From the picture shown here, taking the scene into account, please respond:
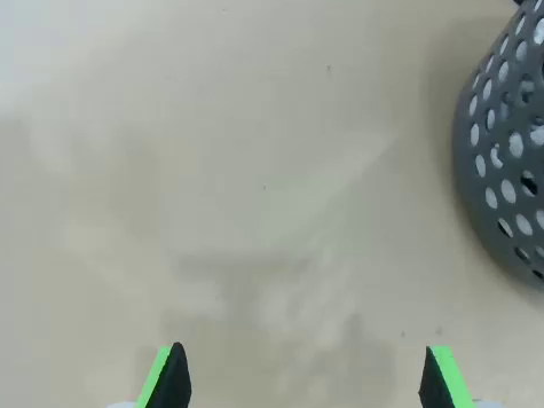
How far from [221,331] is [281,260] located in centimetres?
5.4

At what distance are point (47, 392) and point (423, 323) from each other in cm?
24.1

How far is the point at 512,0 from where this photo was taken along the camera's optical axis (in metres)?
0.307

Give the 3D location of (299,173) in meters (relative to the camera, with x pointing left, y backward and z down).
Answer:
(-0.017, -0.253, -0.019)

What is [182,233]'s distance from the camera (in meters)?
0.239

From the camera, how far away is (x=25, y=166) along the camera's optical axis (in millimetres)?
239

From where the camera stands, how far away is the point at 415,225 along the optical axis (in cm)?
25.3

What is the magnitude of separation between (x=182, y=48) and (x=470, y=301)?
0.256 meters

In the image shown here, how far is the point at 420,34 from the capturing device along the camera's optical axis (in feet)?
0.935

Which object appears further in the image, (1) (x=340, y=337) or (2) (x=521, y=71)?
(1) (x=340, y=337)

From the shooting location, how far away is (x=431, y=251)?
251 mm

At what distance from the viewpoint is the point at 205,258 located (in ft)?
0.779

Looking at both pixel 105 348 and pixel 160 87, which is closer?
pixel 105 348

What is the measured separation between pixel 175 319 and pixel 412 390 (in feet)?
0.501

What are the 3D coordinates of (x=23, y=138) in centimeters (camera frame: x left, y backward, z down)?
(16.7, -24.2, -4.7)

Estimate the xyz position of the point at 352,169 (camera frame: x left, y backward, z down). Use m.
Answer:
(-0.050, -0.257, -0.022)

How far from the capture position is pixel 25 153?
0.241 m

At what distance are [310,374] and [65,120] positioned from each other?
0.730ft

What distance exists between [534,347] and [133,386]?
0.896ft

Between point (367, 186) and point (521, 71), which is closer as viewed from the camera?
point (521, 71)

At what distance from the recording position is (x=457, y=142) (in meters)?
0.246
